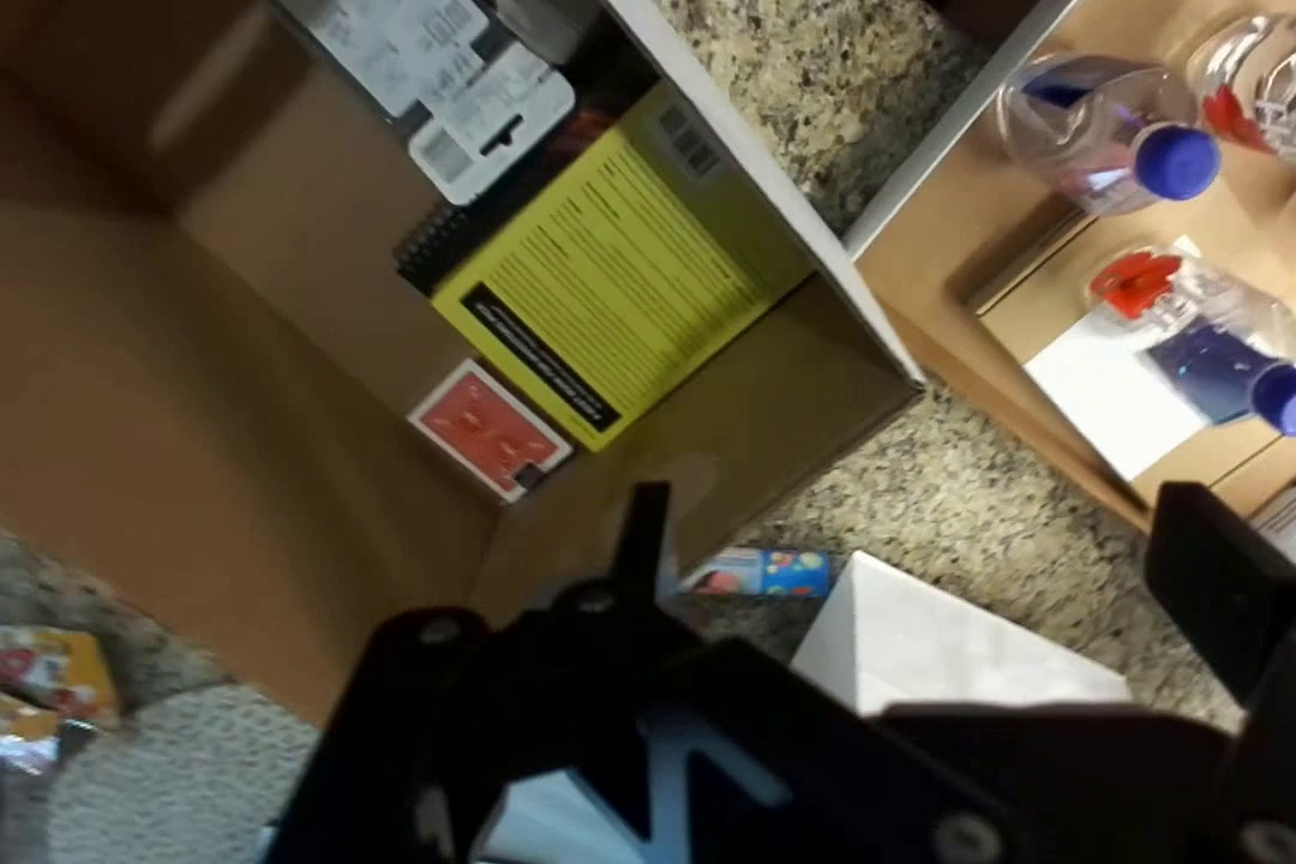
Q1. If the camera had to face the white paper bag @ column 966, row 641 squarely, which way would it rotate, right or left?
A1. right

Q2. If this photo were flipped top-to-bottom, on which side of centre would the white paper bag @ column 966, row 641 be: right or left?
A2. right

